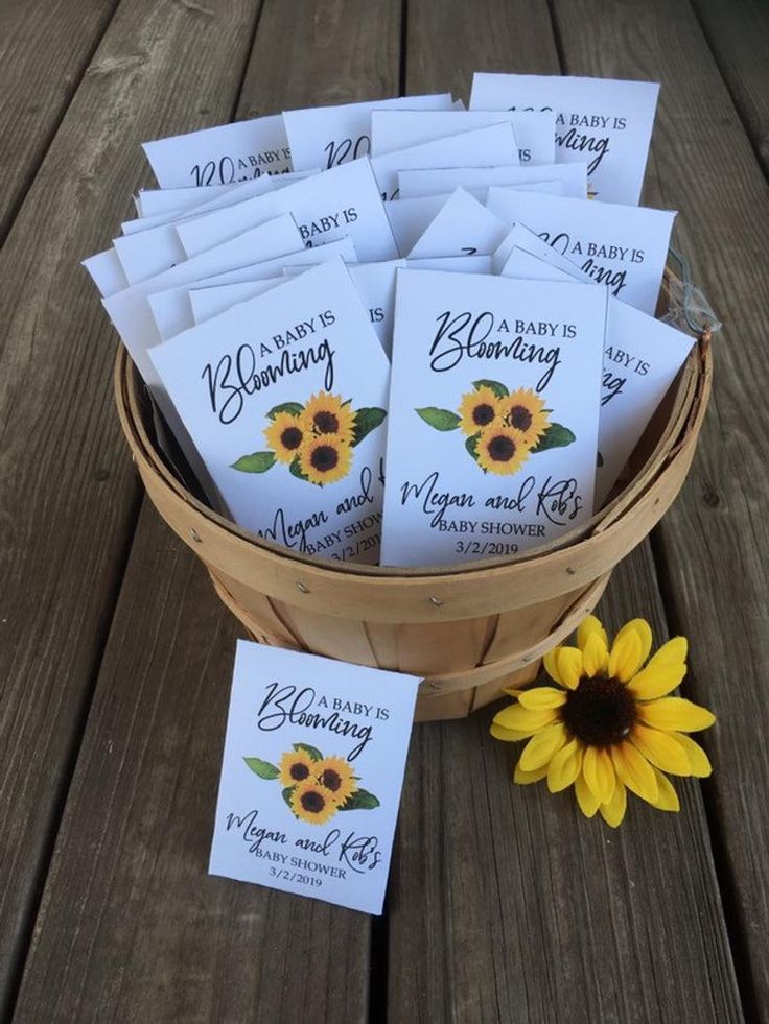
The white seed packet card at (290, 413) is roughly 8.0 cm across.
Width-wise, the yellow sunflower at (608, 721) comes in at 9.4 cm.
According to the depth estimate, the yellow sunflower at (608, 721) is 60.9 cm from the camera.
